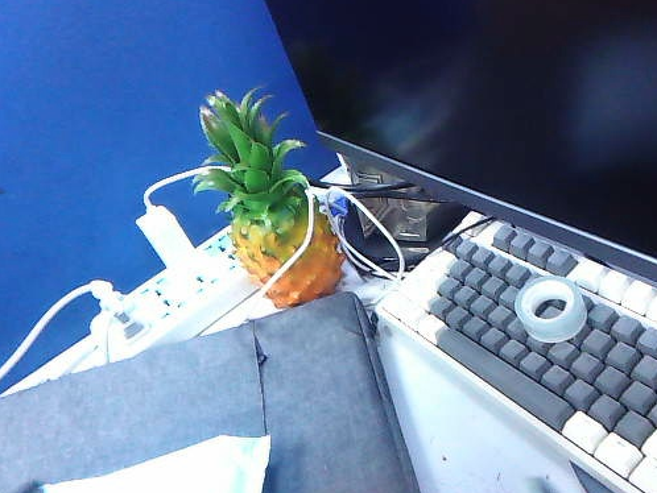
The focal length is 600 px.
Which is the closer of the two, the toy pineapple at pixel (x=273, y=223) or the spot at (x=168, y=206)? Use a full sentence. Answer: Measured from the camera, the closer of the toy pineapple at pixel (x=273, y=223) and the spot at (x=168, y=206) is the toy pineapple at pixel (x=273, y=223).
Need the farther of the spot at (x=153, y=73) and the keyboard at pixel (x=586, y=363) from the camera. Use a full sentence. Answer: Between the spot at (x=153, y=73) and the keyboard at pixel (x=586, y=363), the object deeper in the scene is the spot at (x=153, y=73).
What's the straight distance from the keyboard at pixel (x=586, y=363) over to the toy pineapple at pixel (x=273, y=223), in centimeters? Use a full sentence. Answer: Taking depth into account, the keyboard at pixel (x=586, y=363) and the toy pineapple at pixel (x=273, y=223) are 27.9 cm apart.
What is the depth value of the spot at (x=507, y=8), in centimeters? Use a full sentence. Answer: The distance between the lens and the spot at (x=507, y=8) is 26.3 cm.
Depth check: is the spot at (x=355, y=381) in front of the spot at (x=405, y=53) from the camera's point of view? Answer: No
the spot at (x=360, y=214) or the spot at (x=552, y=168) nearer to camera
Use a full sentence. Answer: Of the spot at (x=360, y=214) and the spot at (x=552, y=168), the lower depth value goes to the spot at (x=552, y=168).
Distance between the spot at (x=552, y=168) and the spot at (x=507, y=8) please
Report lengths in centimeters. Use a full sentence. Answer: As the crow flies, the spot at (x=552, y=168) to the spot at (x=507, y=8) is 8.5 cm.
